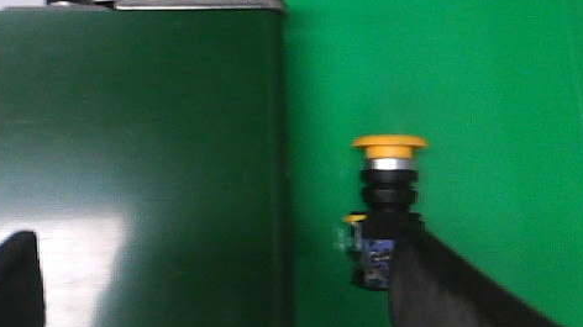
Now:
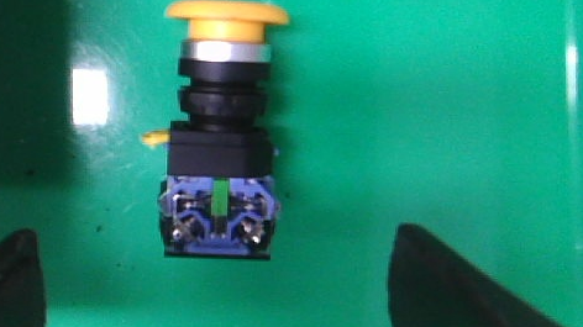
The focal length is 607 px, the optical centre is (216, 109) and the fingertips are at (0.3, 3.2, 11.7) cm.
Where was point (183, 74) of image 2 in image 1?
[363, 180]
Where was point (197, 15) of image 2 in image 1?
[376, 143]
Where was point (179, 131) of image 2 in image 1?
[371, 212]
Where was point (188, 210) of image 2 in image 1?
[378, 262]
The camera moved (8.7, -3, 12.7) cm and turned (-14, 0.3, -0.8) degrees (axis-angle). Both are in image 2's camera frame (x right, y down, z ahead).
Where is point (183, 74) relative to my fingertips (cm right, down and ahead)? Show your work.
Match in image 1: (363, 180)
Lens distortion: small
Without the rotation = (363, 180) rotated by (14, -0.3, 0.8) degrees = (360, 33)
Disparity in x = 360 − 183 = 177 px
Pixels from centre = 360 − 216 = 144 px
Depth = (focal length × move right − pixels from centre × move ahead) ÷ disparity = (607 × 8.7 − 144 × 12.7) ÷ 177 = (5280.9 − 1828.8) ÷ 177 = 3452.1 ÷ 177 = 19.5 cm
Right of the camera = (x − centre x) × depth ÷ focal length = (183 − 216) × 19.5 ÷ 607 = -1.1 cm
Down from the camera = (y − centre y) × depth ÷ focal length = (74 − 109) × 19.5 ÷ 607 = -1.1 cm
Offset = (right, down, depth) − fingertips = (-1.1, -1.1, 19.5) − (0.3, 3.2, 11.7) = (-1.4, -4.3, 7.8) cm
Would the fingertips close on that exact spot? no
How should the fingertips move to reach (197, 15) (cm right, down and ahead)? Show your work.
Match in image 1: (376, 143)
Lens distortion: small
Without the rotation = (376, 143) rotated by (14, -0.3, 0.8) degrees = (376, -4)
Disparity in x = 376 − 197 = 179 px
Pixels from centre = 376 − 216 = 160 px
Depth = (focal length × move right − pixels from centre × move ahead) ÷ disparity = (607 × 8.7 − 160 × 12.7) ÷ 179 = (5280.9 − 2032) ÷ 179 = 3248.9 ÷ 179 = 18.2 cm
Right of the camera = (x − centre x) × depth ÷ focal length = (197 − 216) × 18.2 ÷ 607 = -0.6 cm
Down from the camera = (y − centre y) × depth ÷ focal length = (15 − 109) × 18.2 ÷ 607 = -2.8 cm
Offset = (right, down, depth) − fingertips = (-0.6, -2.8, 18.2) − (0.3, 3.2, 11.7) = (-0.9, -6.0, 6.5) cm
Would the fingertips close on that exact spot? no
